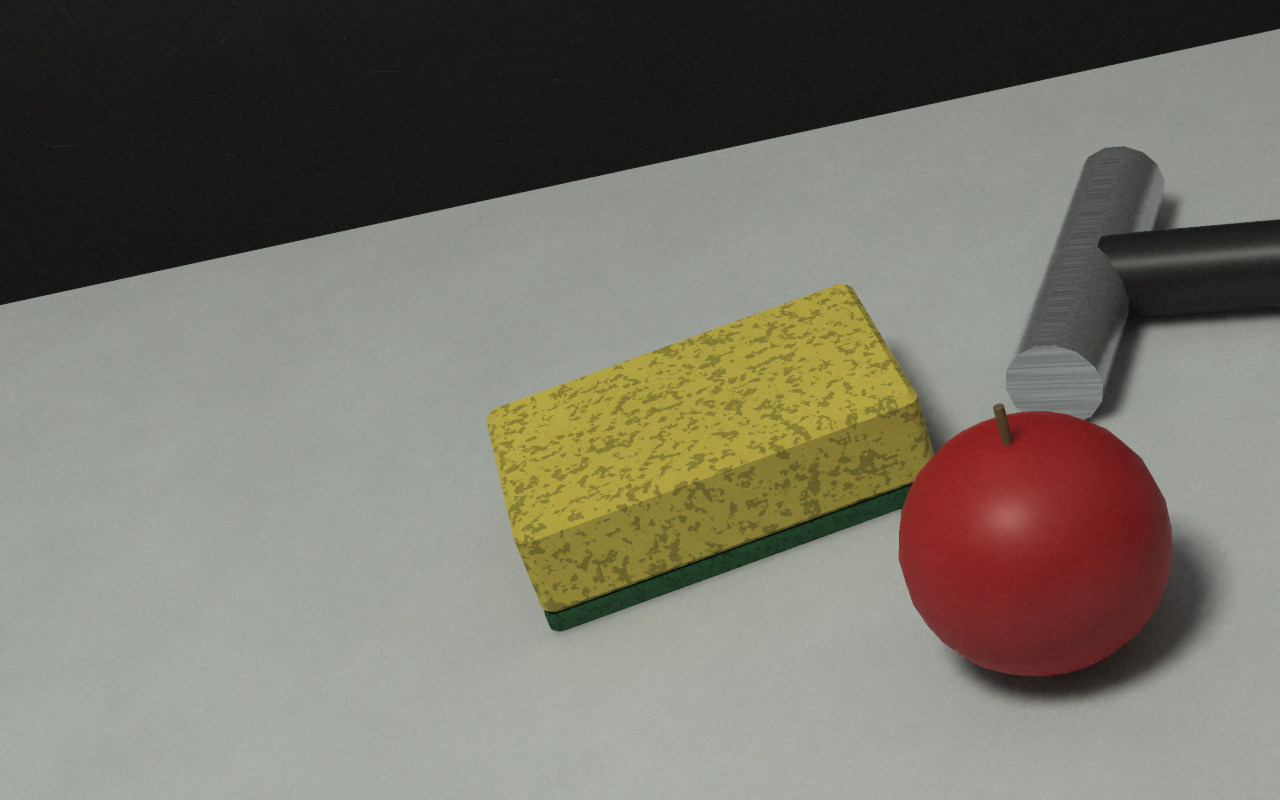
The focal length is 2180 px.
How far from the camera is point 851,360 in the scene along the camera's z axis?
0.598 meters

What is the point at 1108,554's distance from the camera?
19.02 inches

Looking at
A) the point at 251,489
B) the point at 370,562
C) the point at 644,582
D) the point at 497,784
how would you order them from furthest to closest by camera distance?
the point at 251,489 > the point at 370,562 > the point at 644,582 > the point at 497,784

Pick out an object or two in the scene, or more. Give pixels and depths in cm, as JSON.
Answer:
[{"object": "hammer", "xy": [1127, 280], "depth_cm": 61.8}]

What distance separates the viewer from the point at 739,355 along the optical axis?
619 mm

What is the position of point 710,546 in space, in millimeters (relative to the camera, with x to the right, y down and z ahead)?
(19, 39, 585)

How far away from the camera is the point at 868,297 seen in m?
0.692

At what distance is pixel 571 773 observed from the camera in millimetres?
540

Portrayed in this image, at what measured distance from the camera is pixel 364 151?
1048 millimetres

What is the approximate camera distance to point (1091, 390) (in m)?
0.591

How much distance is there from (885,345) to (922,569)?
117mm

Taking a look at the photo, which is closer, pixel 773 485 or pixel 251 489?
pixel 773 485

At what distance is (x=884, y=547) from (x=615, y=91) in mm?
477

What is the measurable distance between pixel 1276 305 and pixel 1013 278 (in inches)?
3.59

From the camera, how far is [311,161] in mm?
1055

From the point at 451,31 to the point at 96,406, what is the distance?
0.968ft

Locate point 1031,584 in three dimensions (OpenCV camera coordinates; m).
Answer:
(0.087, 0.041, 0.483)

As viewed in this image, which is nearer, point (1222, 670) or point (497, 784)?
point (1222, 670)
